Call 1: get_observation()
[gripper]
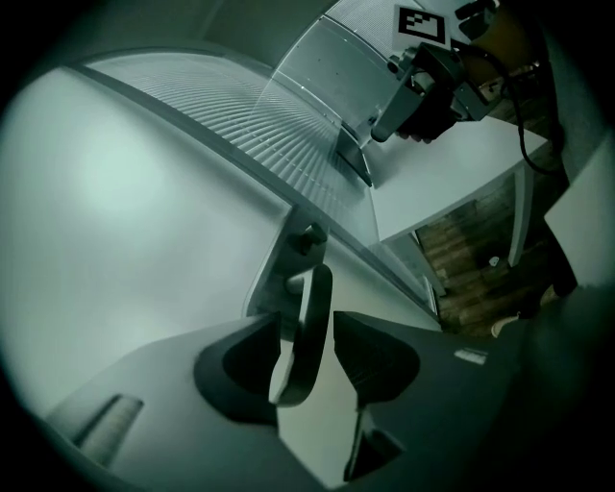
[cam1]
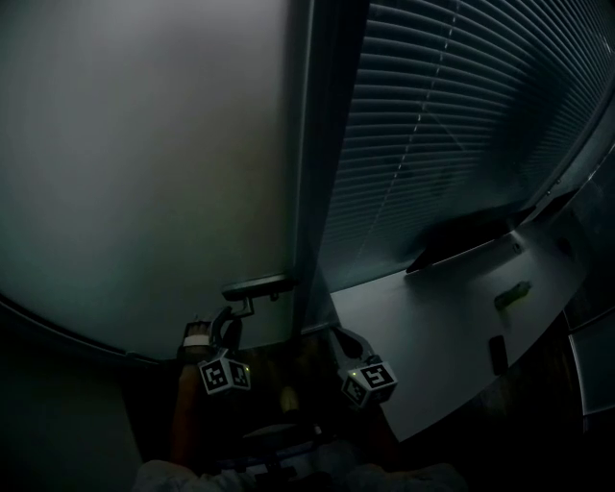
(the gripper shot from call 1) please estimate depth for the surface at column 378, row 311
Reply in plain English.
0.314 m or so.
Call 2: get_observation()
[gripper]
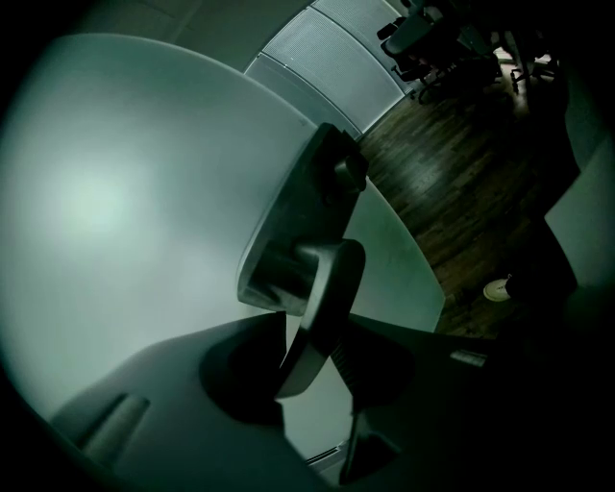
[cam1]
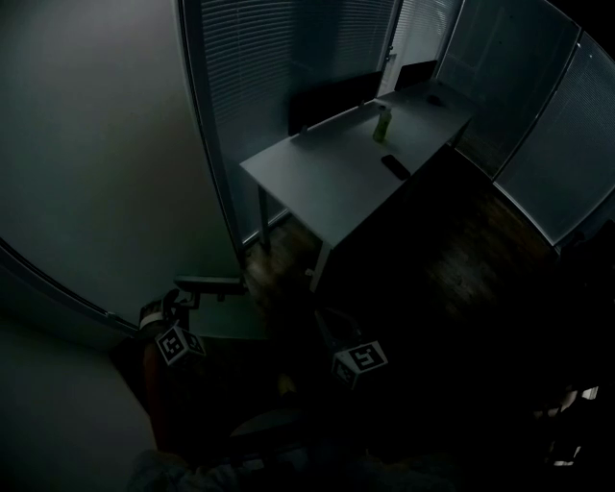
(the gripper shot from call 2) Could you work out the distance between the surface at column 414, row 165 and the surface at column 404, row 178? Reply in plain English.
Estimated: 0.184 m.
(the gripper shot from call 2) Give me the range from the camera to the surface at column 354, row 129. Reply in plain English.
It's roughly 2.127 m from the lens.
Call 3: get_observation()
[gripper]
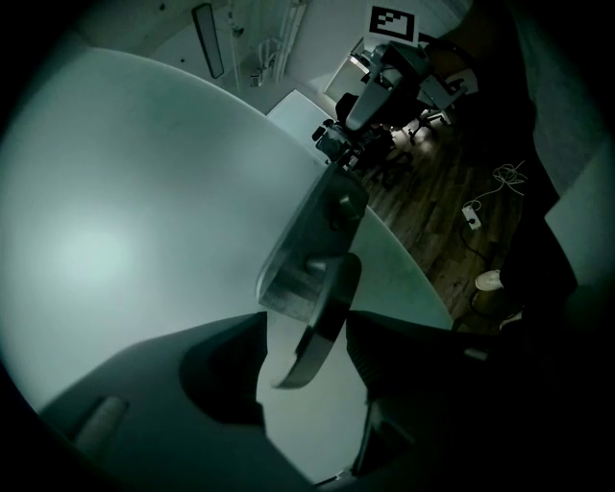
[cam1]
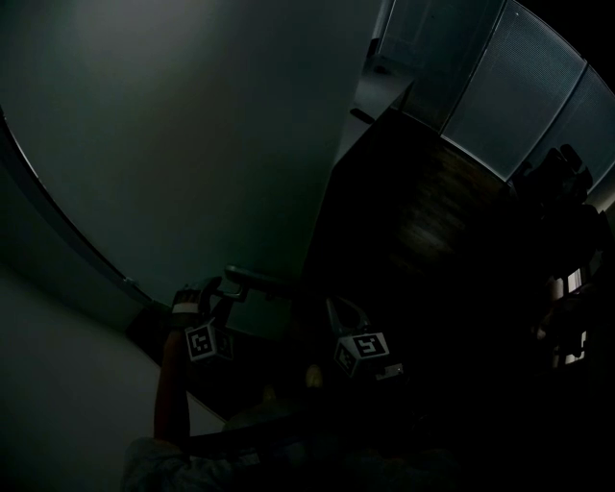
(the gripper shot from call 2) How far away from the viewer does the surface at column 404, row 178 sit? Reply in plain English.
Roughly 1.204 m from the viewpoint.
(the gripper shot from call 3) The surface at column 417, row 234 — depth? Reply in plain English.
Somewhere near 1.035 m.
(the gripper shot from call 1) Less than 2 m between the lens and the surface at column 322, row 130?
Yes
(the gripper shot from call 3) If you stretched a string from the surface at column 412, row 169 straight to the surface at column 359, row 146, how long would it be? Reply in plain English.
I get 0.869 m.
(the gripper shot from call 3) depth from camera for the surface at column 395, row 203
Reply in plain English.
Maybe 1.414 m.
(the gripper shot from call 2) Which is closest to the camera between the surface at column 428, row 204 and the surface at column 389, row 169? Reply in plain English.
The nearer one is the surface at column 428, row 204.
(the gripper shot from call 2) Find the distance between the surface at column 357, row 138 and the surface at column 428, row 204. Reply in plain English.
Roughly 2.000 m.
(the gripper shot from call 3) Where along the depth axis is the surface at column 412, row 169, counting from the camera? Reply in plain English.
Close to 1.389 m.
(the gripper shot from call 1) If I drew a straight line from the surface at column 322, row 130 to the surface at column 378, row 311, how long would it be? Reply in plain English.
Just about 0.983 m.
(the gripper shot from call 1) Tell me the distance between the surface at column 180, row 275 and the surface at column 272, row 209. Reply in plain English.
~0.171 m
